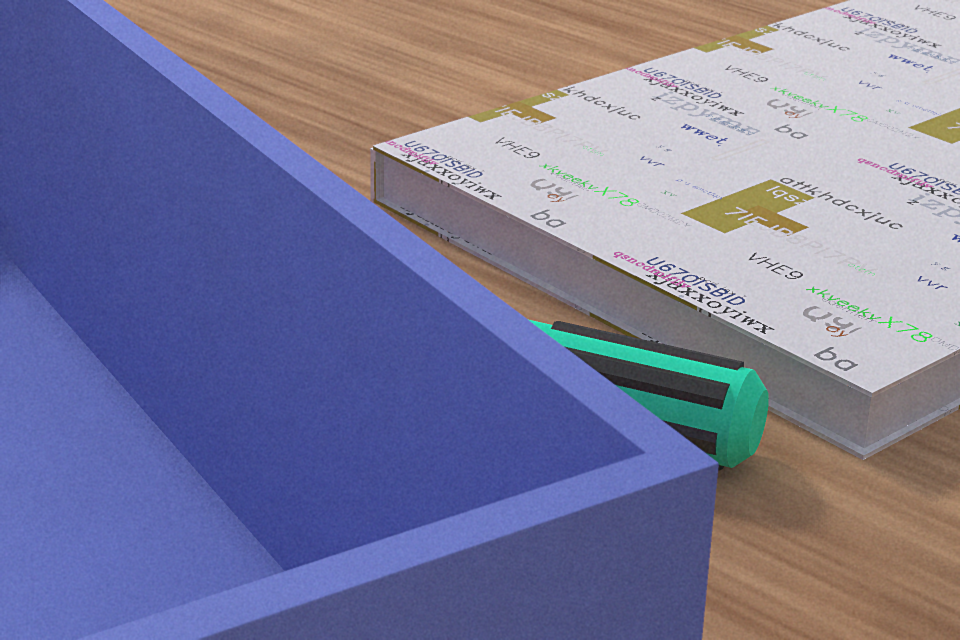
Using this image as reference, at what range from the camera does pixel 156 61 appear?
0.303 metres

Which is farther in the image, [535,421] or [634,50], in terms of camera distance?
[634,50]

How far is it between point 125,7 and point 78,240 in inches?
8.49

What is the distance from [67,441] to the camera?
336 mm

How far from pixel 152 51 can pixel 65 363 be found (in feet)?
0.261

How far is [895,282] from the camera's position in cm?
37.4

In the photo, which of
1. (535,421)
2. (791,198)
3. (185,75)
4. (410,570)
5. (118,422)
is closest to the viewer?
(410,570)

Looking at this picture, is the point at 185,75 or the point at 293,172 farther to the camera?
the point at 185,75

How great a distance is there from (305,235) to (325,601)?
0.314 feet

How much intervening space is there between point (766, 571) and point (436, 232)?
13.9 cm

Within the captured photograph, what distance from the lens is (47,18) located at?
1.118 ft

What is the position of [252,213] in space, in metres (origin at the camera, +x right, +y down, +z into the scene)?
(-0.034, -0.016, 0.279)

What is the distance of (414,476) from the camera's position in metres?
0.252

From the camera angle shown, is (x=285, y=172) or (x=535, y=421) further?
(x=285, y=172)

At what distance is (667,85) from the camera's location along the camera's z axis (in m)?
0.468

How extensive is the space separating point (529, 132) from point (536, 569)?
257mm

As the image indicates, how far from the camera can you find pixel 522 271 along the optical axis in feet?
1.326

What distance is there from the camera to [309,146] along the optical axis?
0.465 metres

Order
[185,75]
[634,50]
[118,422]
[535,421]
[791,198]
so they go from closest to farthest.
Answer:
1. [535,421]
2. [185,75]
3. [118,422]
4. [791,198]
5. [634,50]

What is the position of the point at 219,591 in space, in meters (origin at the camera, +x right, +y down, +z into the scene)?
(-0.041, 0.043, 0.298)

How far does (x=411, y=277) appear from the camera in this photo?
0.785ft

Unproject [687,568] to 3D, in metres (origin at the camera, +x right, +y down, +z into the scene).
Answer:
(0.023, 0.027, 0.204)

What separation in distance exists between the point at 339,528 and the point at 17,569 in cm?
5.9
